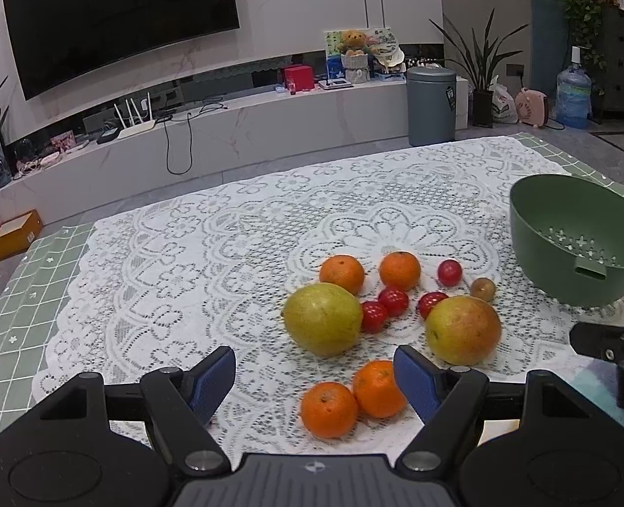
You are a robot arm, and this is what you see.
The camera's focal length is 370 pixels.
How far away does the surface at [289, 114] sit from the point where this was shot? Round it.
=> 174 cm
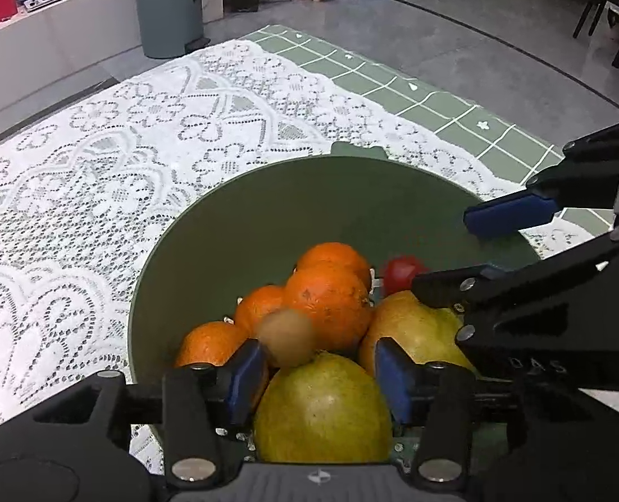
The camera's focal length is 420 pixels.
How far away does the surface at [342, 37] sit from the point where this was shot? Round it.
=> 157 cm
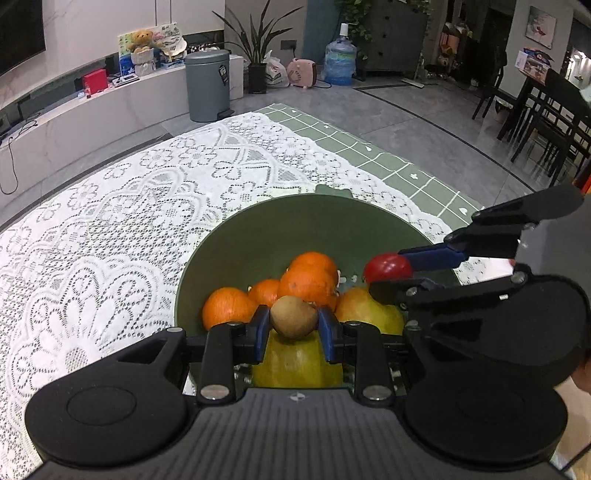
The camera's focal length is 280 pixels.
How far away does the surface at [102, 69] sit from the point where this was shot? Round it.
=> 102 cm
